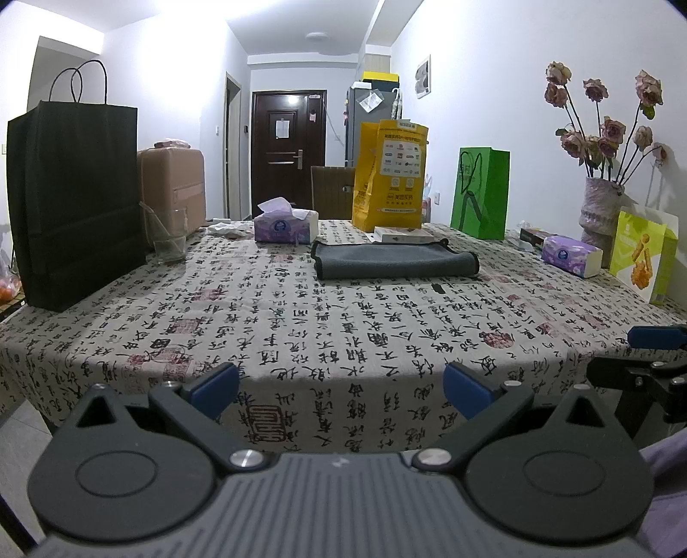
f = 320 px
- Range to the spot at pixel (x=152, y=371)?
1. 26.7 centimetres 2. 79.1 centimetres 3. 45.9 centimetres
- 1
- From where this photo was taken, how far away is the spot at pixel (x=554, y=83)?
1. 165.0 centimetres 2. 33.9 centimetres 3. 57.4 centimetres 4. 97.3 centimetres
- 3
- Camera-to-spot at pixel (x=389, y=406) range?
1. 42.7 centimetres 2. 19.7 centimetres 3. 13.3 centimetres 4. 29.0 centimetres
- 4
